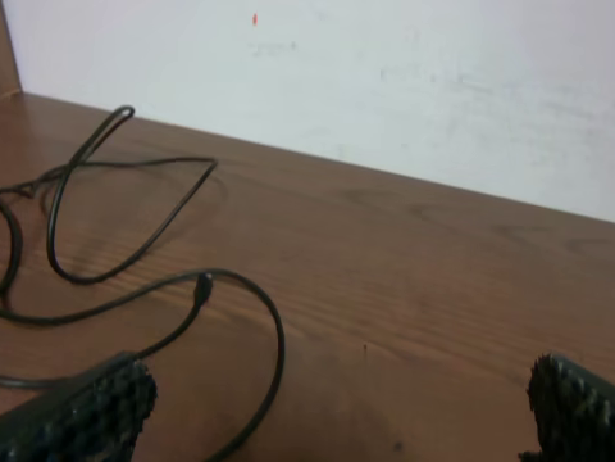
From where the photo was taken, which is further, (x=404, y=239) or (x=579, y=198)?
(x=579, y=198)

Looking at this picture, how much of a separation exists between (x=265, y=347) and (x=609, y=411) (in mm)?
261

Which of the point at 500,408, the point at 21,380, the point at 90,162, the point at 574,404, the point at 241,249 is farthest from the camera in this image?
the point at 90,162

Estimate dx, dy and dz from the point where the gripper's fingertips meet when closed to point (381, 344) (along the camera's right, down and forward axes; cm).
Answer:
(5.1, 5.6, 23.0)

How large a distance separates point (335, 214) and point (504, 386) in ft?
0.839

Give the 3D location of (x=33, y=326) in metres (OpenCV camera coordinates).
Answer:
(-0.187, 0.066, 0.301)

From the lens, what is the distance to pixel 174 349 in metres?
0.299

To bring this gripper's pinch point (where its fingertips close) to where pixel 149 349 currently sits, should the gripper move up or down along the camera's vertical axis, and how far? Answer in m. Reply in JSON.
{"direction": "down", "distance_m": 0.048}

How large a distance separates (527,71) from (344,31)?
0.239m

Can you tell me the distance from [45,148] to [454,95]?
513 mm

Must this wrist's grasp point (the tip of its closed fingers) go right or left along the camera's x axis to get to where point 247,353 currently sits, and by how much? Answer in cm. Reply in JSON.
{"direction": "left", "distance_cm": 4.9}

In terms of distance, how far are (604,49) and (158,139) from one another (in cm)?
58.5

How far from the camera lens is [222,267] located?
37.9cm

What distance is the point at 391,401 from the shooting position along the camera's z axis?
0.282 metres

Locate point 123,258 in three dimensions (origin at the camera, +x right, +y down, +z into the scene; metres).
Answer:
(-0.157, 0.024, 0.372)

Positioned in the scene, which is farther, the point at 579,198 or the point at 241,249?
the point at 579,198

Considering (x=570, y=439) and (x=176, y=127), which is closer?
(x=570, y=439)

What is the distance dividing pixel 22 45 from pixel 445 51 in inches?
23.35

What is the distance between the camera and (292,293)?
0.362 metres

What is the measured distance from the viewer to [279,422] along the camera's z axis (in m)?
0.261

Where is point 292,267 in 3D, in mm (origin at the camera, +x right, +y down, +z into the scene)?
(-13, 34, 391)

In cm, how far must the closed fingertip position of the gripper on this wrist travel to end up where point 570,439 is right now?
5.0

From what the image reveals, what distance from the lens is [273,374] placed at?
29.1 cm

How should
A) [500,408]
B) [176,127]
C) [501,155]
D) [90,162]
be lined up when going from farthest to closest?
[176,127], [501,155], [90,162], [500,408]

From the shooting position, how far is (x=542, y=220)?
0.546 m

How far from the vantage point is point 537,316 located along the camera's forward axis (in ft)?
1.233

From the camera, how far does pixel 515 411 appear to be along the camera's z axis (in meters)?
0.286
